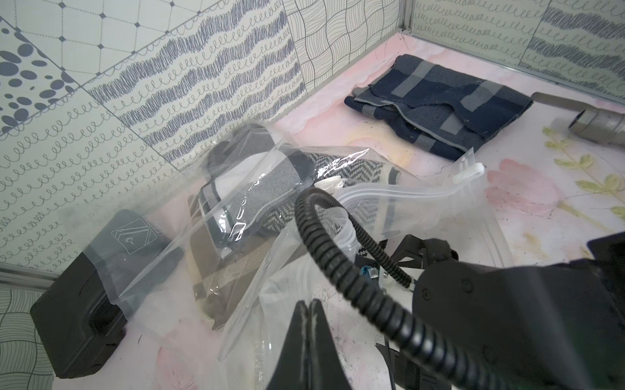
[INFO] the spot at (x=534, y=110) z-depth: 43 cm.
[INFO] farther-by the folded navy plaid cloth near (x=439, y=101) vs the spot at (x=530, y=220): 9 cm.
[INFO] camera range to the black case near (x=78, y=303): 40 cm.
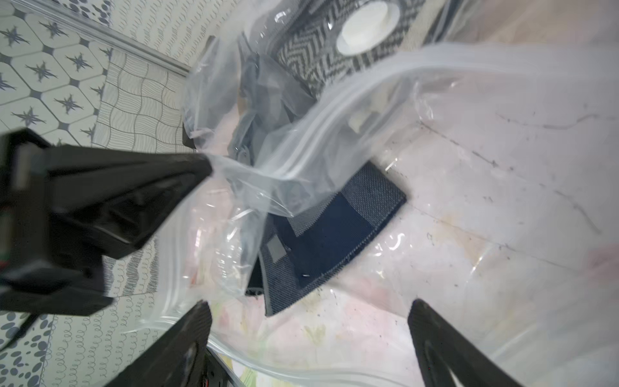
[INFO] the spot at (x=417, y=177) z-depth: 20 cm.
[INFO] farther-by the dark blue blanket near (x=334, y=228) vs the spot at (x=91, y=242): 11 cm.
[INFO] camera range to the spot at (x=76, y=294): 12 cm.
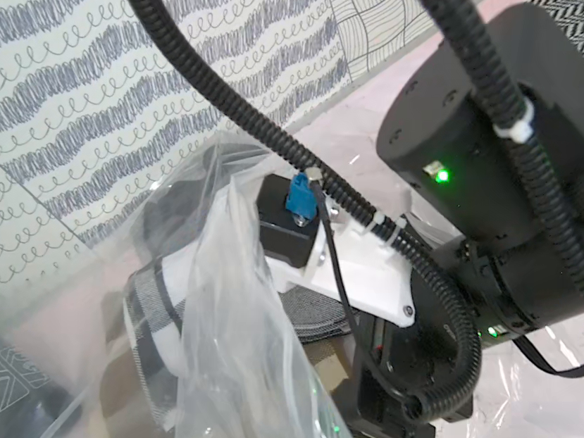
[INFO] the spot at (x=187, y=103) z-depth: 61 cm.
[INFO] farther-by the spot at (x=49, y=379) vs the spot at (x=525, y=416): 20 cm.
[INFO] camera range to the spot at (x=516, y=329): 20 cm.
